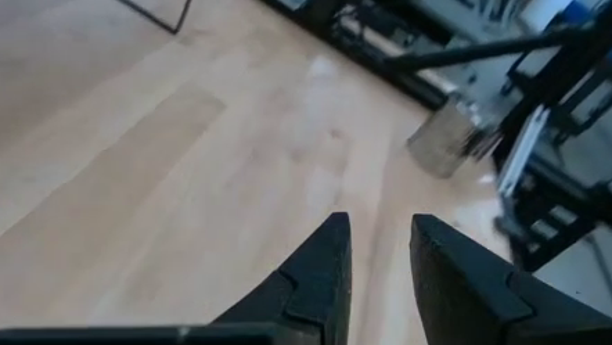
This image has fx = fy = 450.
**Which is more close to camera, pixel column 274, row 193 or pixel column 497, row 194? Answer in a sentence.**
From the camera's viewpoint, the closer of pixel column 274, row 193 and pixel column 497, row 194 is pixel column 274, row 193.

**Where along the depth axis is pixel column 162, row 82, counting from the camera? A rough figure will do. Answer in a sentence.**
From the lens, pixel column 162, row 82 is about 44 centimeters away.

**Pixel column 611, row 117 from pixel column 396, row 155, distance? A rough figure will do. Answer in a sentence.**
As the crow flies, pixel column 611, row 117 to pixel column 396, row 155 is 392 centimeters.

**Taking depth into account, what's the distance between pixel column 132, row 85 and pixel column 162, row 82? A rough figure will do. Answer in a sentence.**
The distance from pixel column 132, row 85 to pixel column 162, row 82 is 3 centimeters.

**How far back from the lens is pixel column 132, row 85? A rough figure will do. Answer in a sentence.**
The camera is separated from pixel column 132, row 85 by 42 centimeters.

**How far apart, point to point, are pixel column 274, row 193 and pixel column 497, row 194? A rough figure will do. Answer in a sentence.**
The 3D distance between pixel column 274, row 193 and pixel column 497, row 194 comes to 38 centimeters.

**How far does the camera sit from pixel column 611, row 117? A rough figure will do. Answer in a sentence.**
The image puts pixel column 611, row 117 at a depth of 358 centimeters.

